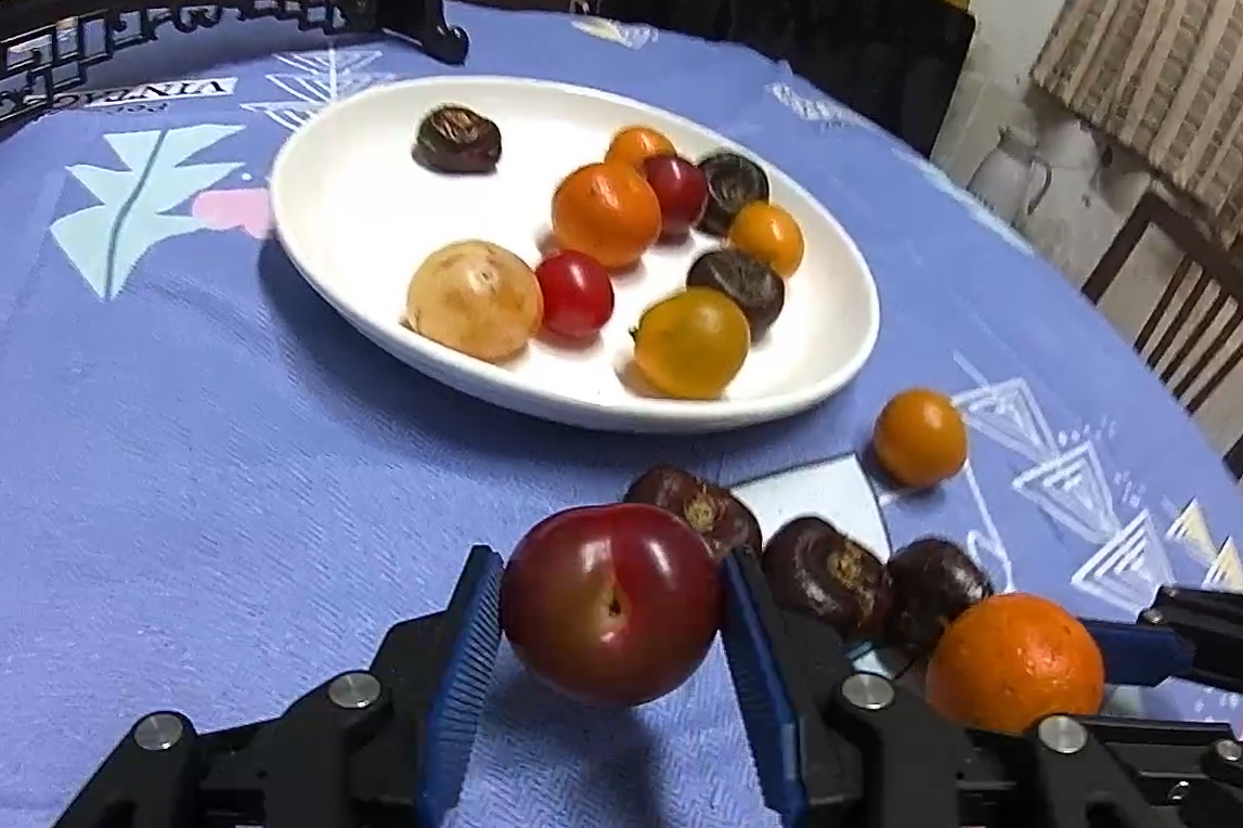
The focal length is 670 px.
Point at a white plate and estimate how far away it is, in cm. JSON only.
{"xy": [361, 214], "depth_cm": 25.6}
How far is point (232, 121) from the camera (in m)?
0.314
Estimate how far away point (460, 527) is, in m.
0.176
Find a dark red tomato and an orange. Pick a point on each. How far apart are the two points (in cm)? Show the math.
Dark red tomato: at (572, 282), depth ~ 22.1 cm
Orange: at (1011, 663), depth ~ 12.2 cm
Gap across the image ~ 14.3 cm
Depth gap = 22.1 - 12.2 = 9.9 cm
Straight-line distance = sqrt(gap across the image**2 + depth gap**2) = sqrt(14.3**2 + 9.9**2) = 17.4 cm
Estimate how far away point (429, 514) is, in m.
0.176
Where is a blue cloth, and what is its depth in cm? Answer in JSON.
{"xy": [78, 467], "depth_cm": 14.9}
